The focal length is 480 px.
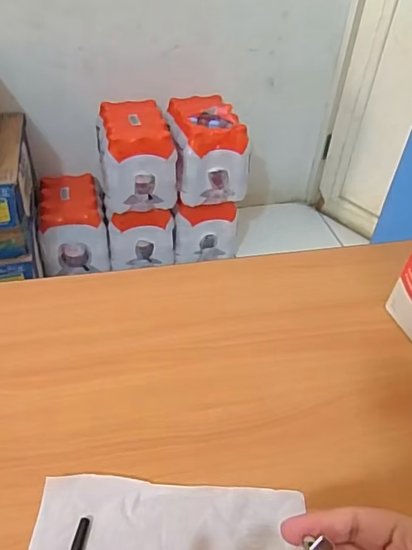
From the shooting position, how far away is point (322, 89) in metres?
1.697

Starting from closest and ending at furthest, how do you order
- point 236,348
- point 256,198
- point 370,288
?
point 236,348 < point 370,288 < point 256,198

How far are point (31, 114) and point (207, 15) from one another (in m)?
0.625

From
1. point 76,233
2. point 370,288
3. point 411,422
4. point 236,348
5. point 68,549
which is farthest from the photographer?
point 76,233

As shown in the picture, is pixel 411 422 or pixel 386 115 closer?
pixel 411 422

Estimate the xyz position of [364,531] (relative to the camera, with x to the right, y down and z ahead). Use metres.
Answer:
(0.082, 0.133, 0.258)

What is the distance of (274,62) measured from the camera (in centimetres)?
161.1

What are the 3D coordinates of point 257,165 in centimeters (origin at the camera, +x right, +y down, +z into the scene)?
(19.5, -41.8, 185.0)

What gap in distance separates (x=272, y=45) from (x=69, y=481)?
1.558 metres

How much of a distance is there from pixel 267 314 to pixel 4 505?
0.929ft

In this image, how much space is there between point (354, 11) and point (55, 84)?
3.189 feet

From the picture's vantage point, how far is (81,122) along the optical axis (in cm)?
153.8

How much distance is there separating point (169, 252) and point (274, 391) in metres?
1.143

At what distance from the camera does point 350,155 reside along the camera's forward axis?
1.727 meters

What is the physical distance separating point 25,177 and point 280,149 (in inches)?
37.04

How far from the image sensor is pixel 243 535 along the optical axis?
33.4 cm

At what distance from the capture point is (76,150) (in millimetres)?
1570

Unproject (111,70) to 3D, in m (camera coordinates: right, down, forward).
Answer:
(-0.296, -0.639, 1.485)

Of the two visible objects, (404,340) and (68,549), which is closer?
(68,549)

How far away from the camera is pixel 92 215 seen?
1.431 metres

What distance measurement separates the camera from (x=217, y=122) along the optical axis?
143.8 cm

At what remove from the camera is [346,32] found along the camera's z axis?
1587 millimetres
